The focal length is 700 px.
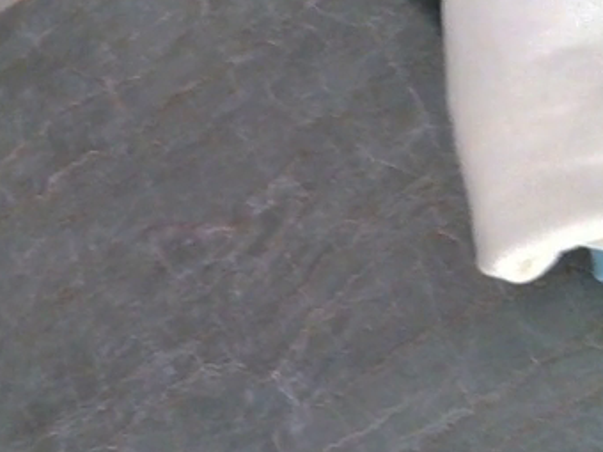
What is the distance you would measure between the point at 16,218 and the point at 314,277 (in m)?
0.189

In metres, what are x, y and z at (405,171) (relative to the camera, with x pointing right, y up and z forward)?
(0.042, 0.022, 0.292)

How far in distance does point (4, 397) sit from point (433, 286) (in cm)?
22.0

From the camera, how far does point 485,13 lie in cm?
20.6

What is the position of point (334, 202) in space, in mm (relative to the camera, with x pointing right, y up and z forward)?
(13, 9, 300)

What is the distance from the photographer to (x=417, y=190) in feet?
0.941

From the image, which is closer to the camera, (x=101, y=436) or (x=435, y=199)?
(x=435, y=199)

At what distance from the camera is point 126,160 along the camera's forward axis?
35.9cm

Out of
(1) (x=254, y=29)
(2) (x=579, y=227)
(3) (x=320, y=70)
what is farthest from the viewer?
(1) (x=254, y=29)

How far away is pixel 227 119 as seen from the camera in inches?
13.45

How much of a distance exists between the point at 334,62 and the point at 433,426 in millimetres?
170

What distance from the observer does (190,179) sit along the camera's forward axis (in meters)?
0.337

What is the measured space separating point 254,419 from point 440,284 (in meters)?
0.092

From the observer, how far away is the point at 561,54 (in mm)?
193

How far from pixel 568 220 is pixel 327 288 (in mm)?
122

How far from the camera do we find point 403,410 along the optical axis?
0.839ft

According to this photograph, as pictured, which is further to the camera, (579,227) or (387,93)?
(387,93)

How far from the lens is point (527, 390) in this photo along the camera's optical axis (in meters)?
0.242

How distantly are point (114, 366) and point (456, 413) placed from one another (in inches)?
6.19

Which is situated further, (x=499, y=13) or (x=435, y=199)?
(x=435, y=199)

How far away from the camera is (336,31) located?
334mm

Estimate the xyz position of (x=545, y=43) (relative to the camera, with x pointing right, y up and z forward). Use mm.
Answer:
(65, 49, 195)

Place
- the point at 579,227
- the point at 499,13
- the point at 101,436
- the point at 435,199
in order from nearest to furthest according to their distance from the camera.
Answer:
the point at 579,227 → the point at 499,13 → the point at 435,199 → the point at 101,436
